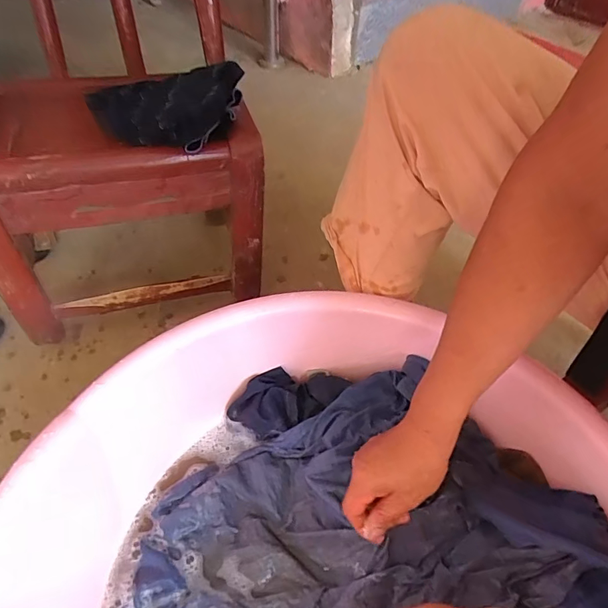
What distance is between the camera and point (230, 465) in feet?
1.73

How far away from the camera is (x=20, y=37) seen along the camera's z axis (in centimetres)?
102.7

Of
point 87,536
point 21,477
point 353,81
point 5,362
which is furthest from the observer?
point 353,81

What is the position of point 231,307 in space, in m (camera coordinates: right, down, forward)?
(-0.084, 0.004, 0.483)

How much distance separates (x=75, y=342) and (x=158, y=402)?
308 mm

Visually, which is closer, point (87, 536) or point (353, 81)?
point (87, 536)

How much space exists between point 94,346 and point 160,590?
403 mm

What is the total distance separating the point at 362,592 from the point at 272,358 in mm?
265

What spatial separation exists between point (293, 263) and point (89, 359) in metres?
0.40

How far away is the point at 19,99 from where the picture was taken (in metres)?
0.58

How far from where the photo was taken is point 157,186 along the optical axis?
1.793ft

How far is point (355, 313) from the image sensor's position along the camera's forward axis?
0.49 meters

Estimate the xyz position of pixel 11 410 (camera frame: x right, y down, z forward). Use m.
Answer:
(-0.440, 0.160, 0.625)

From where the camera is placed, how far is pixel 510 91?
35.6 cm

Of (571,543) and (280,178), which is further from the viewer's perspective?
(280,178)

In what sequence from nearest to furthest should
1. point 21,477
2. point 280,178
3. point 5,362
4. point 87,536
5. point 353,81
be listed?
point 21,477 → point 87,536 → point 5,362 → point 280,178 → point 353,81

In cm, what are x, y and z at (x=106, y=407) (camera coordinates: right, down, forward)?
(-20.4, 10.6, 43.1)

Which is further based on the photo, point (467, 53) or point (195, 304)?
point (195, 304)

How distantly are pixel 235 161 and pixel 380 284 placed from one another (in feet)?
0.82

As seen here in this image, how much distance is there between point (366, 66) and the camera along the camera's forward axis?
1345mm

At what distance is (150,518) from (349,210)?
0.43 meters

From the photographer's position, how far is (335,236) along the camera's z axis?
54.3 centimetres

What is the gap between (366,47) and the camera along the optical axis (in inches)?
53.74
